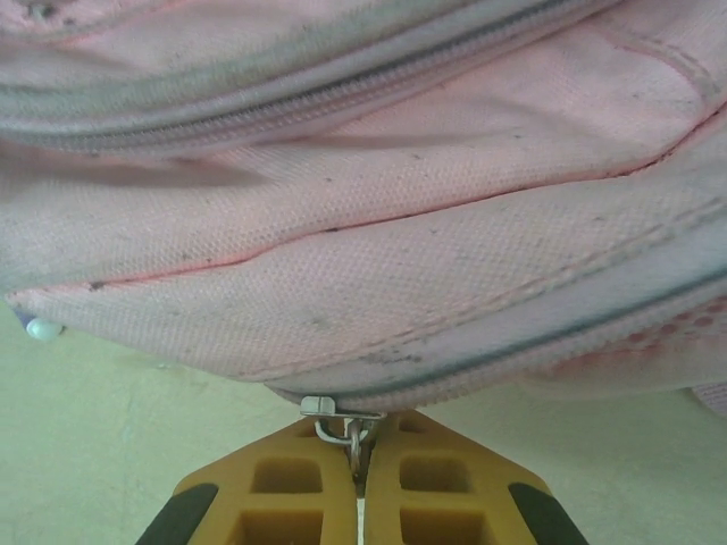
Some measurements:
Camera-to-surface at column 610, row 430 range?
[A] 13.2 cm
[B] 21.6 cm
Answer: A
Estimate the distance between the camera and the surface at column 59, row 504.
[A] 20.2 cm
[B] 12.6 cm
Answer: A
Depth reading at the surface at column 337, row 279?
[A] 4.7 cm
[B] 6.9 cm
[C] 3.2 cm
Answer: B
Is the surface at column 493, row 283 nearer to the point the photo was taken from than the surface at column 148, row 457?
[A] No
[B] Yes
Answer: B
